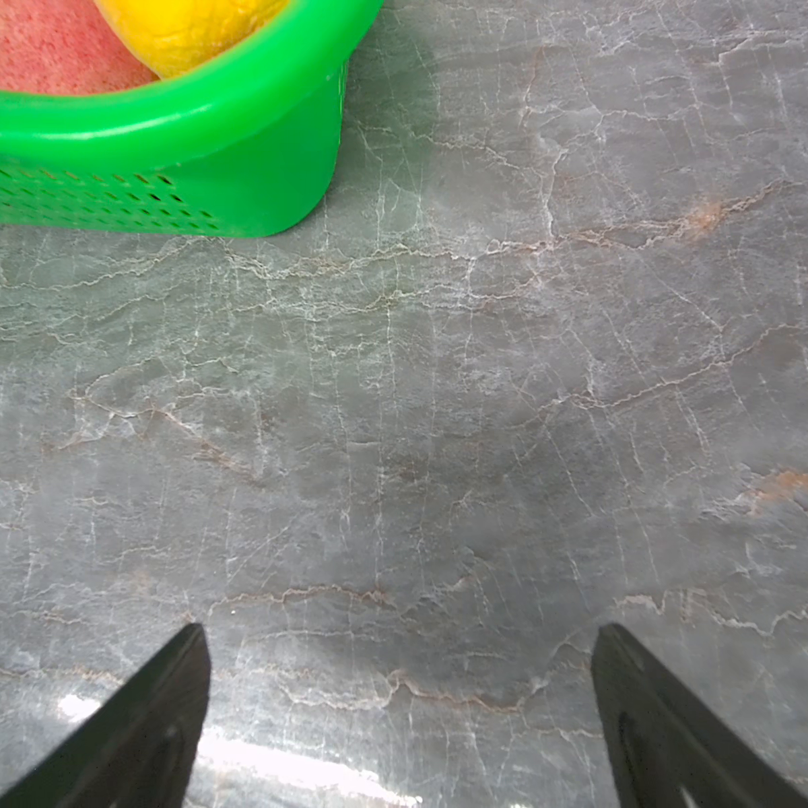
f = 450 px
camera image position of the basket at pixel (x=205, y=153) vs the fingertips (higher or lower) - higher
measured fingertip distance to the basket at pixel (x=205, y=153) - 11.0 cm
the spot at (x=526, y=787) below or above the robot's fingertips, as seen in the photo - below
